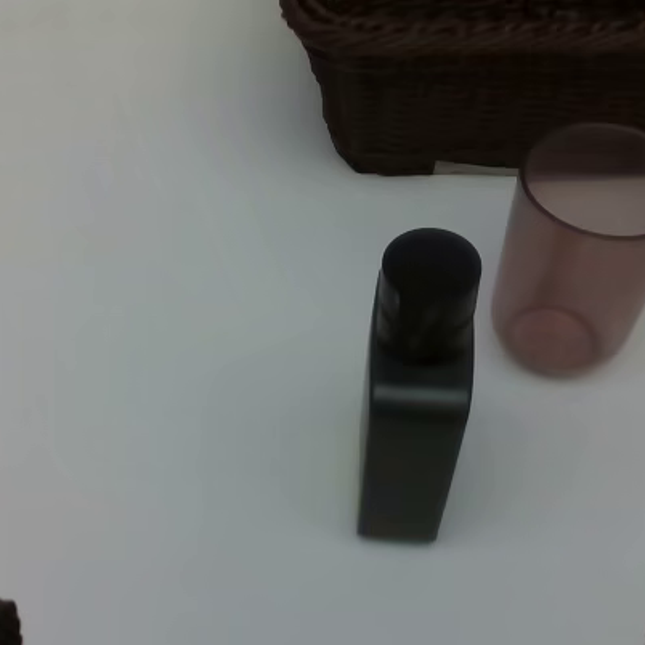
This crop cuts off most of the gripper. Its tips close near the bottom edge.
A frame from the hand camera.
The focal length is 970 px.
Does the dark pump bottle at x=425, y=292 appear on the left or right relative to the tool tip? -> Right.
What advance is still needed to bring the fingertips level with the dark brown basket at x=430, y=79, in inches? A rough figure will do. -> About 14 inches.
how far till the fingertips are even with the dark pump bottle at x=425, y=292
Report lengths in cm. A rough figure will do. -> About 18 centimetres.
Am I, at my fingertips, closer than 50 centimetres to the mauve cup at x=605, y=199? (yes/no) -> Yes.
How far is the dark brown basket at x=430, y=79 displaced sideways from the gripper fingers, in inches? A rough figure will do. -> Right: 2 inches.
